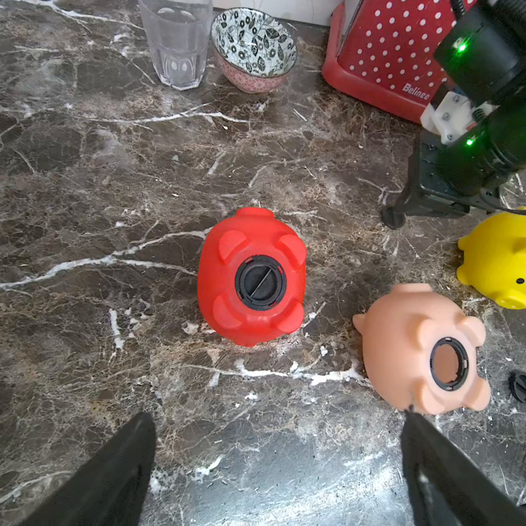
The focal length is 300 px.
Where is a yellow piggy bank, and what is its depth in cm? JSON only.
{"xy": [516, 267], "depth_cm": 34.1}
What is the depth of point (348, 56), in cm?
42.8
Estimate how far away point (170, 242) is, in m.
0.34
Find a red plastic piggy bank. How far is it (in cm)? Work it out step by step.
Pixel: (250, 276)
Edges: (197, 276), (305, 278)
Size in pixels = √((305 - 197)² + (278 - 276)²) = 108 px
Actual size ≈ 9.4 cm
Distance from the camera = focal length · actual size / size in pixels = 300 · 9.4 / 108 = 26.1 cm
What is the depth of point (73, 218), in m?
0.32
